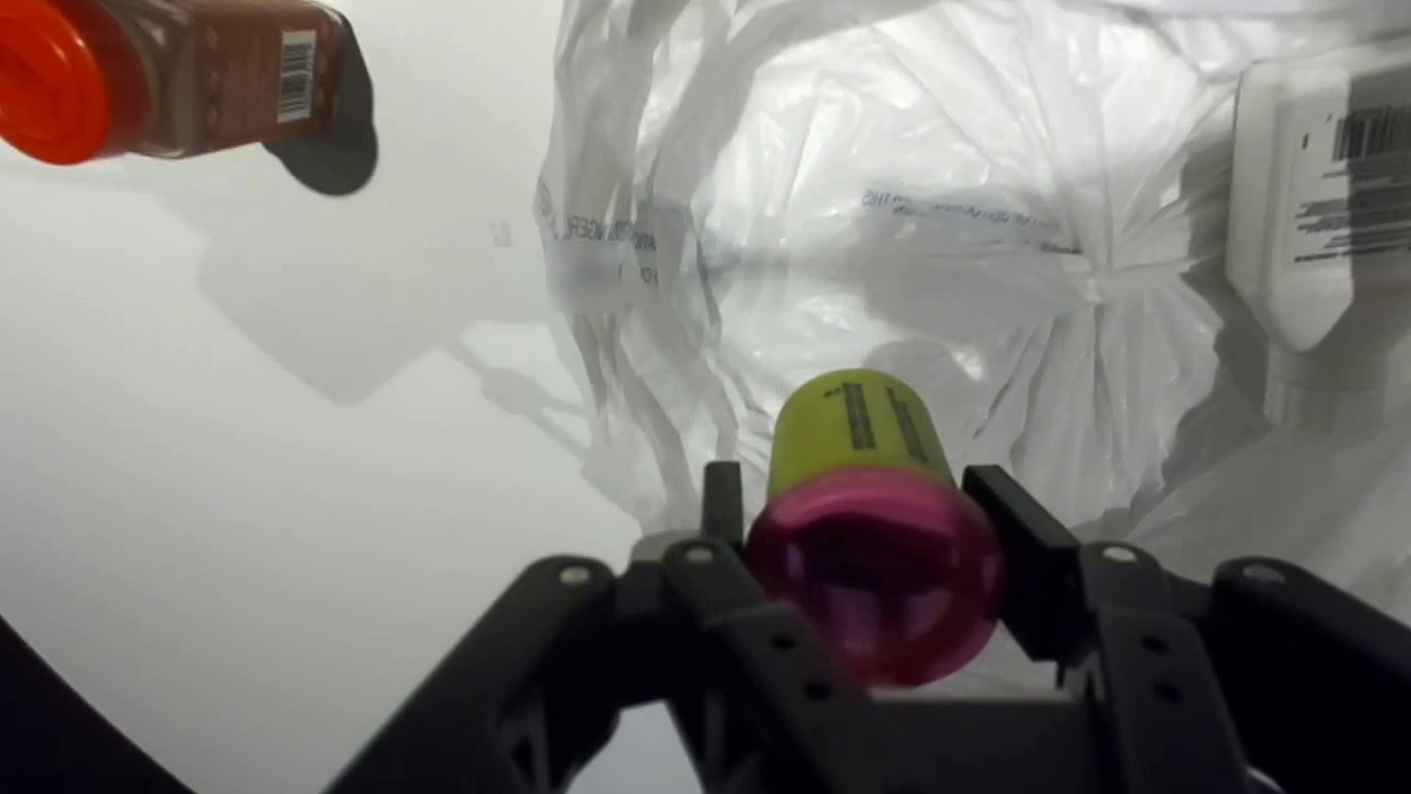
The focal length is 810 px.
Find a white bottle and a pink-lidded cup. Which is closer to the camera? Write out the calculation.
White bottle: pixel (1306, 199), depth ≈ 22.9 cm
Pink-lidded cup: pixel (866, 441), depth ≈ 15.5 cm
Compare the depths: 15.5 < 22.9
Closer to the camera: pink-lidded cup
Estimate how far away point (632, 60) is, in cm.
27.4
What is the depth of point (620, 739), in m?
0.45
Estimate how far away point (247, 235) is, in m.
0.34
